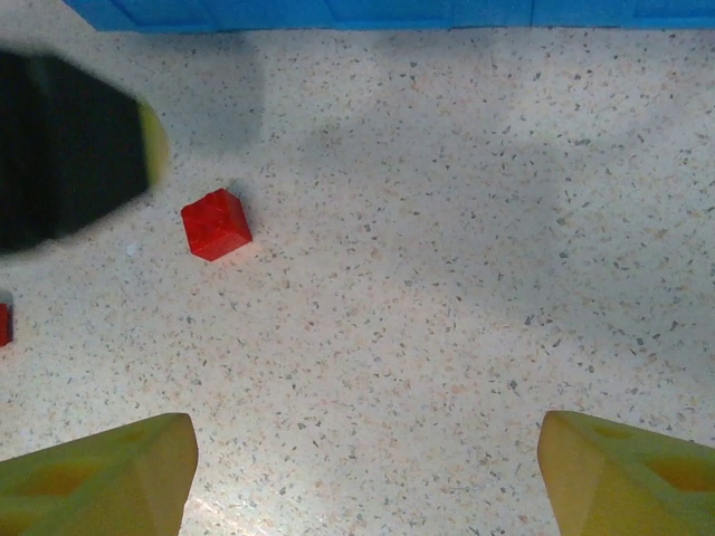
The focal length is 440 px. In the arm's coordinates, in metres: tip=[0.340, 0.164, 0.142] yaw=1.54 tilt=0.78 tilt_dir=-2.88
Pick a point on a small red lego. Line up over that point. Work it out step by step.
Small red lego: pixel (6, 317)
Spot straight below the gripper: (438, 414)
Gap right in the image ≈ -0.301 m
Gap up in the image ≈ 0.064 m
Image right, in the arm's axes = (cos(yaw), sin(yaw)) = (cos(1.54), sin(1.54)) = (0.031, 1.000)
Image up, in the arm's axes = (-sin(yaw), cos(yaw)) = (-1.000, 0.031)
Move = gap right * image right + gap up * image up = -0.301 * (0.031, 1.000) + 0.064 * (-1.000, 0.031) = (-0.073, -0.299) m
Goal = tip + move = (0.340, 0.164) + (-0.073, -0.299) = (0.267, -0.135) m
Distance to move = sqrt((-0.073)^2 + (-0.299)^2) = 0.308 m
Lined up to begin with (within 0.02 m)? 0.308 >= 0.02, so no
